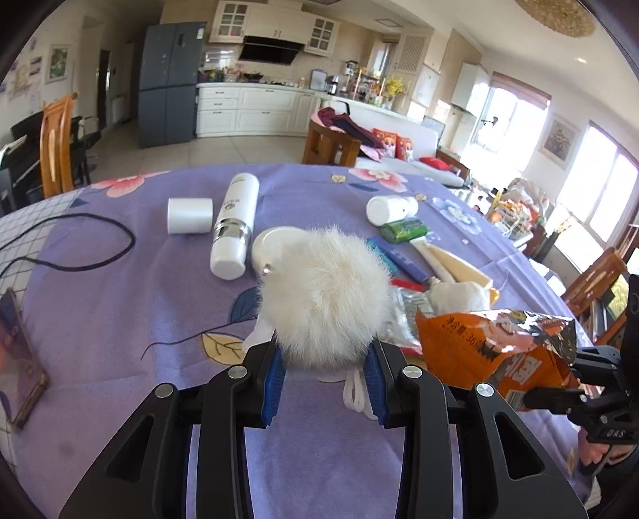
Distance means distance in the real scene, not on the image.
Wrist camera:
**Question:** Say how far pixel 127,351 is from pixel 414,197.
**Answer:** 19.9 inches

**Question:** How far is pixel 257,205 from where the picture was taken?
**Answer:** 12.0 inches

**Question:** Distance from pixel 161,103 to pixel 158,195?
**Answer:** 125.3 inches

